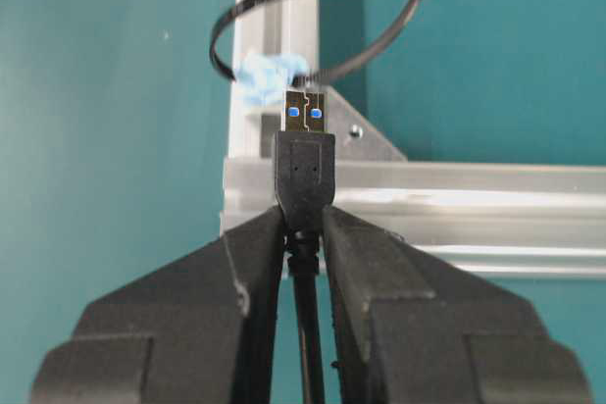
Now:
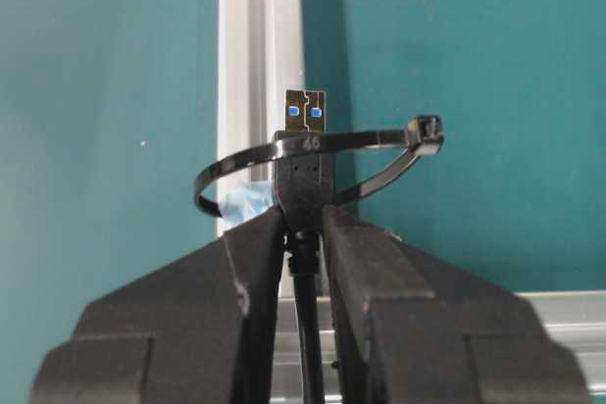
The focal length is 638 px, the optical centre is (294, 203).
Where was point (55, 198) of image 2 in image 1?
[85, 83]
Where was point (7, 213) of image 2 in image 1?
[40, 94]
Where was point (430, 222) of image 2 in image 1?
[435, 117]
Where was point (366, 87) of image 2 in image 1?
out of view
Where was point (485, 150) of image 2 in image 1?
[490, 56]
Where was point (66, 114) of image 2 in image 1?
[97, 11]
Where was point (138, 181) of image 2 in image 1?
[162, 72]
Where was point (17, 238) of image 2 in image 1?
[49, 116]
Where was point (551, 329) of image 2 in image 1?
[542, 201]
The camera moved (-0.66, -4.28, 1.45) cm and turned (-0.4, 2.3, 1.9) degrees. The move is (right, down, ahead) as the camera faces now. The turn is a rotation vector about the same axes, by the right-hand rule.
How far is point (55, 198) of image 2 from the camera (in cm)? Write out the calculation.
Match in image 1: (85, 83)
Lens distortion: small
Without the rotation = (85, 83) rotated by (0.4, -2.3, -1.9) degrees = (52, 84)
Parallax in y = 84 - 198 = -114 px
Pixels from centre = 84 - 203 = -119 px
Depth = (focal length * move down - pixels from centre * move ahead) / parallax = (638 * (-4.28) - (-119) * 1.45) / (-114) = (-2730.64 - (-172.55)) / (-114) = -2558.09 / (-114) = 22.4 cm
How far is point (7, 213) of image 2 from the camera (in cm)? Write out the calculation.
Match in image 1: (40, 94)
Lens distortion: small
Without the rotation = (40, 94) rotated by (0.4, -2.3, -1.9) degrees = (6, 97)
Parallax in y = 97 - 213 = -116 px
Pixels from centre = 97 - 203 = -106 px
Depth = (focal length * move down - pixels from centre * move ahead) / parallax = (638 * (-4.28) - (-106) * 1.45) / (-116) = (-2730.64 - (-153.7)) / (-116) = -2576.94 / (-116) = 22.2 cm
